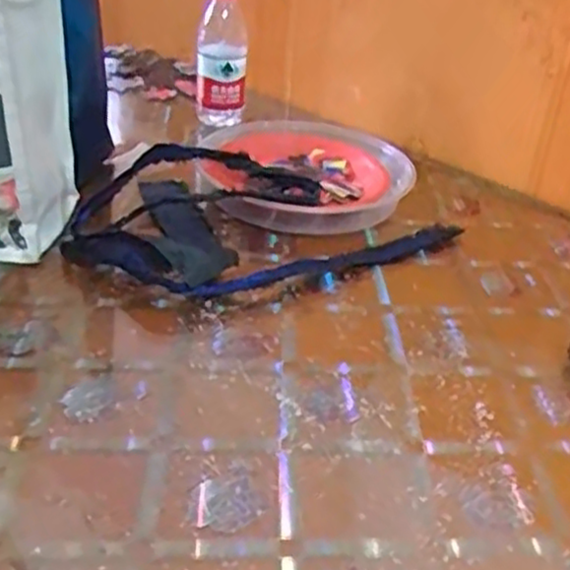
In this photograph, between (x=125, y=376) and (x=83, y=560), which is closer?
(x=83, y=560)

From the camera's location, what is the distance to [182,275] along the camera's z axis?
631mm

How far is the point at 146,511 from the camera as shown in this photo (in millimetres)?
433

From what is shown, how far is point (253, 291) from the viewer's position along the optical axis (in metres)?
0.64

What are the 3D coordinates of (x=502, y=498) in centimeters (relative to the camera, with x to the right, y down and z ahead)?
(13.7, 13.4, 46.6)

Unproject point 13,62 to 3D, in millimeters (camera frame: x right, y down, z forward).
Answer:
(-217, -178, 603)

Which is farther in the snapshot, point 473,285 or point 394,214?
point 394,214

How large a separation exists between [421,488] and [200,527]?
139 mm

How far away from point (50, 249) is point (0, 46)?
6.96 inches

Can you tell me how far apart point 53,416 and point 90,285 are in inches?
6.64

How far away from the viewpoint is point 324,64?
1.10m

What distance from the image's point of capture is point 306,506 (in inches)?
17.48

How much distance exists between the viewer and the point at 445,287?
0.67 m

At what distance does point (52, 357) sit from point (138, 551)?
19.2 cm

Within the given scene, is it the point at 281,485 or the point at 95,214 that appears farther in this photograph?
the point at 95,214

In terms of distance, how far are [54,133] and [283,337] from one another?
28.5 cm

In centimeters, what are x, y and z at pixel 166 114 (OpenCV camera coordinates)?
(-15.9, -22.9, 100.9)

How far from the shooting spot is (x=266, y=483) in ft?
1.50

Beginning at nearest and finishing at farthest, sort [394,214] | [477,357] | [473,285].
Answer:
[477,357]
[473,285]
[394,214]

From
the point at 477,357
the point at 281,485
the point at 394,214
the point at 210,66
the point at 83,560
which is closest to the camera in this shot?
the point at 83,560

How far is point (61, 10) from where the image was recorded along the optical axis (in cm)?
65.5

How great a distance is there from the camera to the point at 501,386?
0.56 meters

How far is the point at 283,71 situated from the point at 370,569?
838 millimetres
